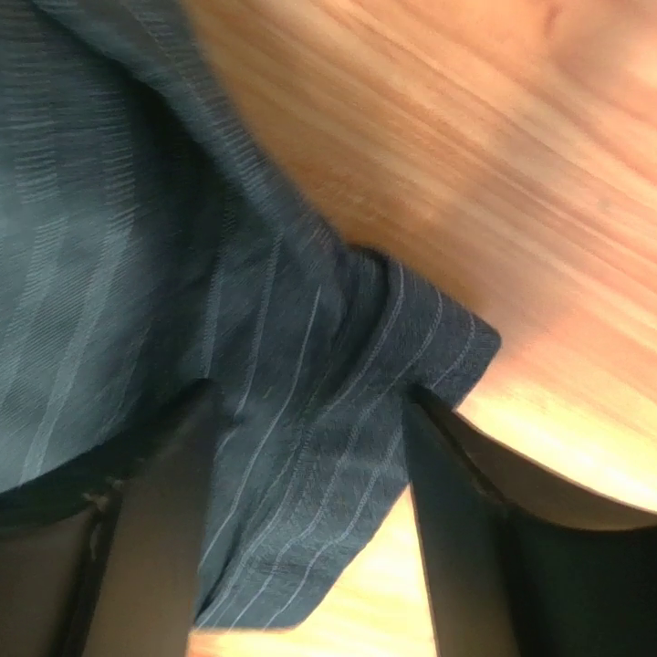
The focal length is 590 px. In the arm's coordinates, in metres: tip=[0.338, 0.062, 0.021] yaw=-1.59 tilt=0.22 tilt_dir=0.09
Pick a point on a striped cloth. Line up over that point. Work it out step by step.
Striped cloth: at (37, 249)
Spot straight below the gripper: (309, 394)
Offset right in the image ≈ -0.058 m
Offset up in the image ≈ 0.042 m
Image right, in the arm's axes = (cos(yaw), sin(yaw)) = (cos(-1.59), sin(-1.59)) = (-0.019, -1.000)
Image up, in the arm's axes = (-sin(yaw), cos(yaw)) = (1.000, -0.019)
Move = offset right * image right + offset up * image up = -0.058 * (-0.019, -1.000) + 0.042 * (1.000, -0.019) = (0.043, 0.057) m
Goal = tip + move = (0.338, 0.062) + (0.043, 0.057) = (0.381, 0.119) m
Length of the move = sqrt(0.043^2 + 0.057^2) = 0.071 m
Already lined up (within 0.02 m)? 0.071 >= 0.02, so no
